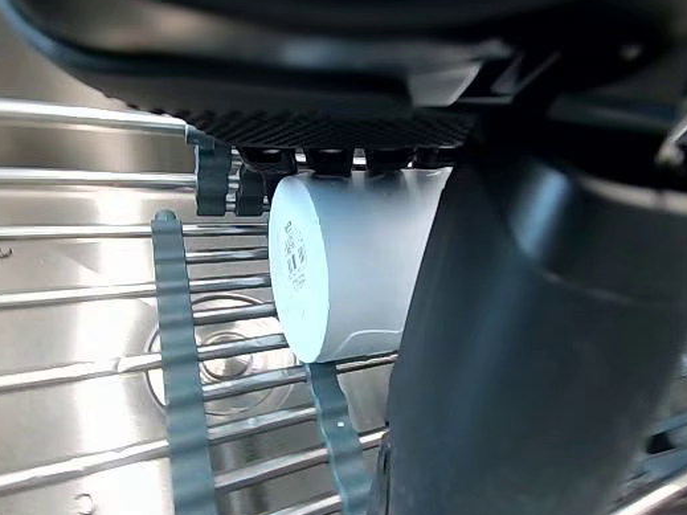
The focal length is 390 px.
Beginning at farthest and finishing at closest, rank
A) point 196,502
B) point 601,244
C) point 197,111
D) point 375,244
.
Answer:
point 196,502 > point 375,244 > point 197,111 > point 601,244

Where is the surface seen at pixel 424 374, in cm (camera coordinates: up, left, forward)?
(-1.8, -1.3, 6.0)

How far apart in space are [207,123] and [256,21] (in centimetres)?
3.0

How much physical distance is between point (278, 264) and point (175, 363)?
0.061m

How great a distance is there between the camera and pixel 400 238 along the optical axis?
0.108 m

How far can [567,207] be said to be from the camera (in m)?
0.039

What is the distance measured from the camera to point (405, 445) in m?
0.066

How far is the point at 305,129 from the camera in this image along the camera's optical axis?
2.70 inches

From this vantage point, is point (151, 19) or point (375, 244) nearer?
point (151, 19)

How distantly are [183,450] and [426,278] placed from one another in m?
0.122

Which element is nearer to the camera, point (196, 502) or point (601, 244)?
point (601, 244)

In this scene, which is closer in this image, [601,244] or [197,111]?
[601,244]

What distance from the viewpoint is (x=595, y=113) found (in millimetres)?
44

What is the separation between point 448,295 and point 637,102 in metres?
0.031

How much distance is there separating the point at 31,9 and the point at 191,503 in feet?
0.456

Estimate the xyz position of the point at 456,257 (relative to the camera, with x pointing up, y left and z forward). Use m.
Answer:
(0.000, -0.015, 0.052)

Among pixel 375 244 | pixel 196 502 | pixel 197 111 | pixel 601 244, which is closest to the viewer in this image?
pixel 601 244

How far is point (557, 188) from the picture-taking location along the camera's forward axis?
0.128 ft

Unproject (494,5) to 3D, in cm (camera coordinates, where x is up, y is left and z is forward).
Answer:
(2.5, -1.5, 3.9)

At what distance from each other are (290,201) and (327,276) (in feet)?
0.094

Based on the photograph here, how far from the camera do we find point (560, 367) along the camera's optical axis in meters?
0.044

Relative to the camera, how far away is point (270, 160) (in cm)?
10.8

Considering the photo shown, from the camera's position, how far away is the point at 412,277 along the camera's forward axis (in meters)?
0.109
